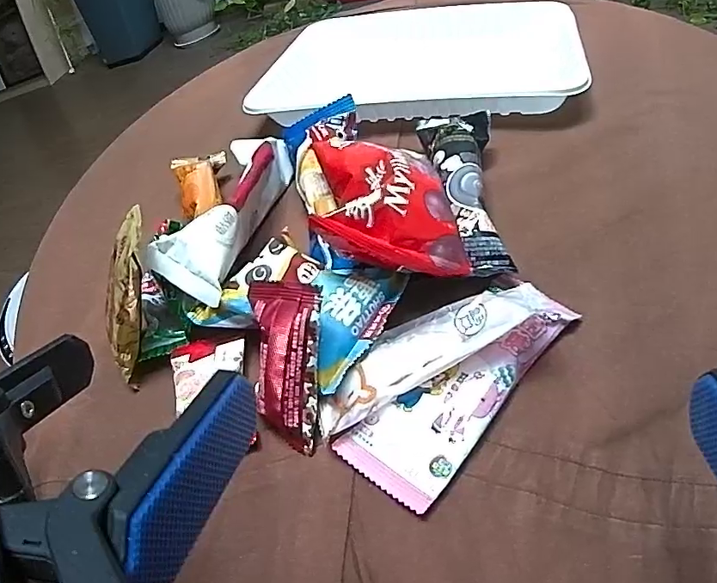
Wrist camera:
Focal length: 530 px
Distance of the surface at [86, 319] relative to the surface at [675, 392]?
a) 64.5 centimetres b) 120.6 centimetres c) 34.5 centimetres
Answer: c)
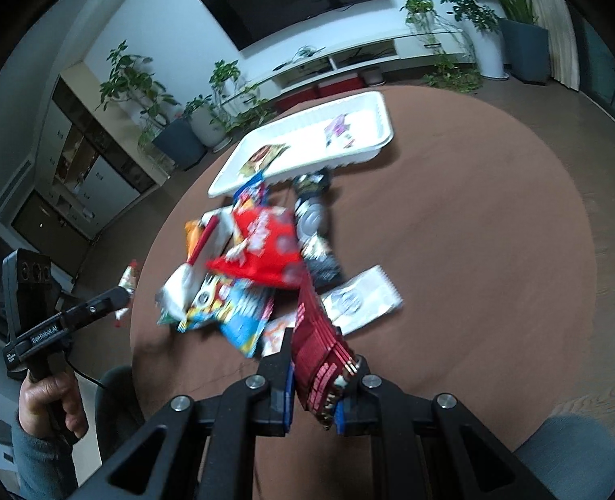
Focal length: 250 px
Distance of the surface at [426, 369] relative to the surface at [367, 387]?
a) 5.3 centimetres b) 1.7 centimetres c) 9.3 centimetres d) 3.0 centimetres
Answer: c)
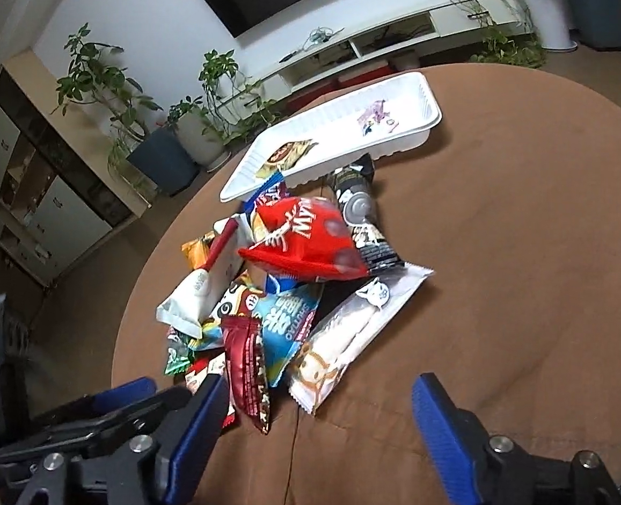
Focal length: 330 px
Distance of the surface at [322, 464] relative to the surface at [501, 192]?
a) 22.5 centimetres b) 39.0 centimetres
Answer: a)
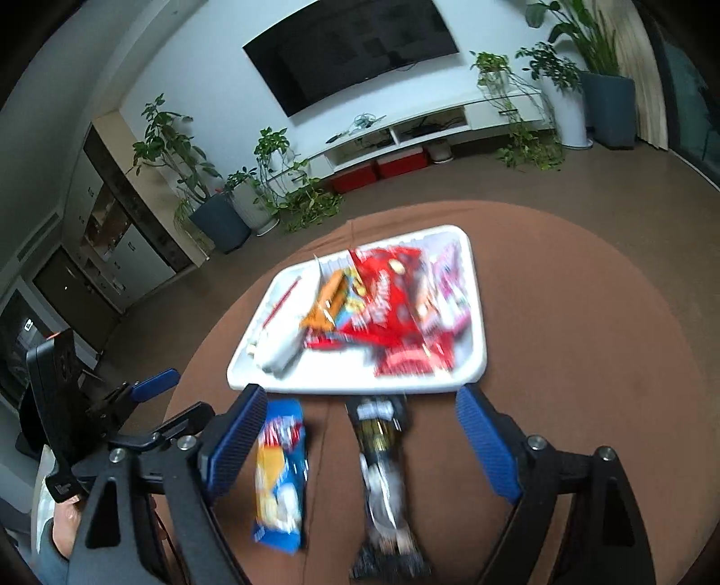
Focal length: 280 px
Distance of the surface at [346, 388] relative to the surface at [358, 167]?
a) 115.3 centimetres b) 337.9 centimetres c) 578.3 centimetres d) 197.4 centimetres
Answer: d)
